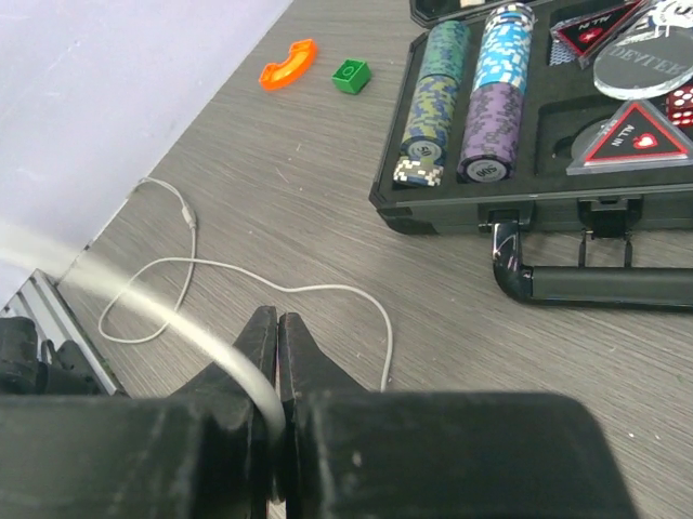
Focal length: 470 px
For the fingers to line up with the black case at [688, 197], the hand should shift 23.5 centimetres to the right.
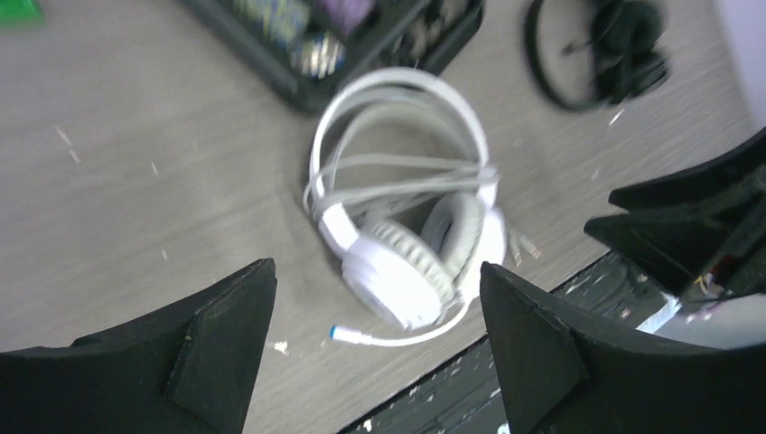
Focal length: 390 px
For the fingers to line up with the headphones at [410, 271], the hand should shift 2.3 centimetres to the right.
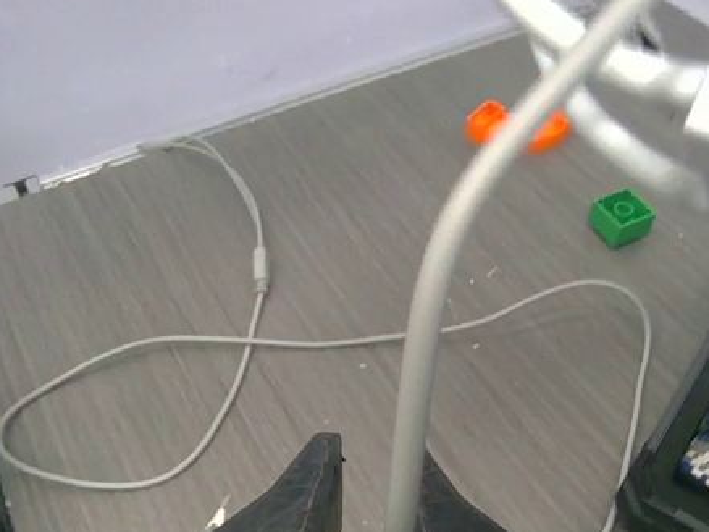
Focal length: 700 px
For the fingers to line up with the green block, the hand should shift 17.4 centimetres to the right.
